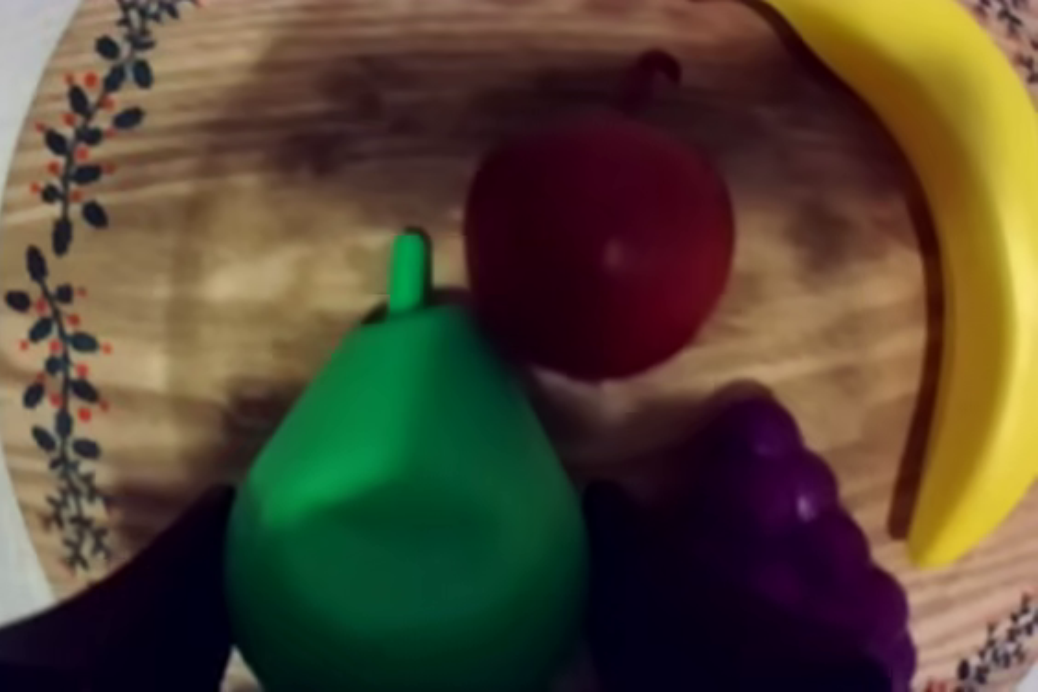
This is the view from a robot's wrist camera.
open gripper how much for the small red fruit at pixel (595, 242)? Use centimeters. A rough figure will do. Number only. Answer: 5
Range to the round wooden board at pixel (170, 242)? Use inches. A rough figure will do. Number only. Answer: 6
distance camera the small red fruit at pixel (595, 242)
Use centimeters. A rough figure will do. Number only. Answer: 10
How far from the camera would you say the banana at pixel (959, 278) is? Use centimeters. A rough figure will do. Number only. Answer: 12
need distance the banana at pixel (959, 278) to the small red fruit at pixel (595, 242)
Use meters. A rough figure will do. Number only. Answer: 0.09
